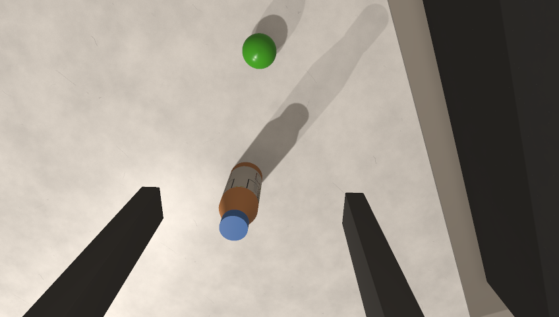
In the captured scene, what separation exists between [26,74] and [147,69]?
0.504ft

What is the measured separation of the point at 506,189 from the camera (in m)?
1.09

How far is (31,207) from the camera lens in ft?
1.65

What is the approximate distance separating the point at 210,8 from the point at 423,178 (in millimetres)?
352

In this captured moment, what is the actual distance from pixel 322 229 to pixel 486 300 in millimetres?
1595

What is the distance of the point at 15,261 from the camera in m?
0.54

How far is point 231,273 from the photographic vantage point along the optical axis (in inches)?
21.30

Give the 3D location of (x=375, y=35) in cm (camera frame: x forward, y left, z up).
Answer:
(41.4, -11.4, 14.5)

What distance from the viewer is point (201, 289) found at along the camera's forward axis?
0.55m

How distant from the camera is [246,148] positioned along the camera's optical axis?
46.7cm

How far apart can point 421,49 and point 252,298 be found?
109.0cm

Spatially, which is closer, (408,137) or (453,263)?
(408,137)

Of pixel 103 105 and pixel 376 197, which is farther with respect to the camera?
pixel 376 197

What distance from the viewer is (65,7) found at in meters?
0.41

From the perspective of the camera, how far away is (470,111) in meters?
1.15

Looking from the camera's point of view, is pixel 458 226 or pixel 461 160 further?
pixel 458 226

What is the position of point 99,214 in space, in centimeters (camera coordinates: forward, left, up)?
(50.6, 26.2, -8.1)
